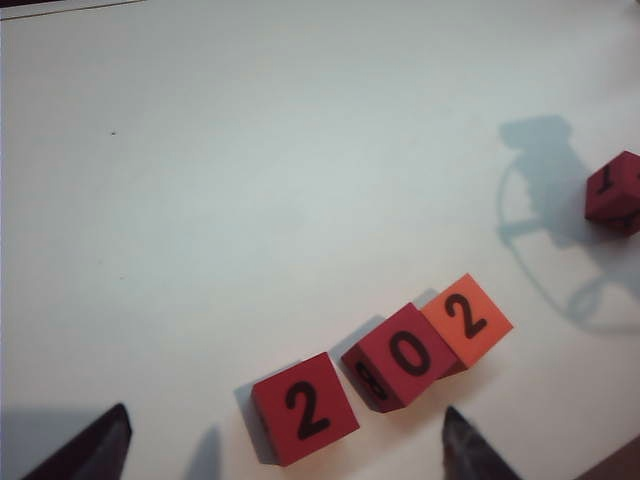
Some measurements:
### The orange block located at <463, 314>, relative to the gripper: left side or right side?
Right.

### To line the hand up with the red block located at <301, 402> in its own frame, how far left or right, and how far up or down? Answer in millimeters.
Left: 9 millimeters, down: 141 millimeters.

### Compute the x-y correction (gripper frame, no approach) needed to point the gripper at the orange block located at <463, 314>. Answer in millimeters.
Right: 102 millimeters, down: 119 millimeters.

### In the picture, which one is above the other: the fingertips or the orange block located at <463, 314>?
The orange block located at <463, 314>.

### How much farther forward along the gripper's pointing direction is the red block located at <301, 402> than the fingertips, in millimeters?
130 millimeters.

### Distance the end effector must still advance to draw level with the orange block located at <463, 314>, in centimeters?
18.9 centimeters.

